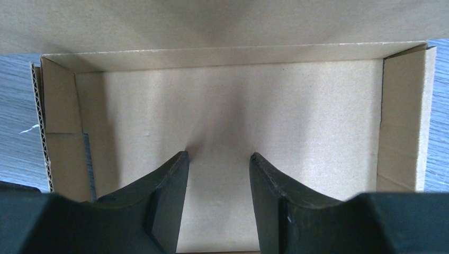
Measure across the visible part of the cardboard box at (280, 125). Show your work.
Physical size ≈ 21.1 cm
Endpoints: (41, 125), (428, 125)
Size in the image = 428 − 41 = 387 px
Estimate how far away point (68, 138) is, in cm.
13.7
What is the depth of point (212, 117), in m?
0.147
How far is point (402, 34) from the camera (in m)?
0.102
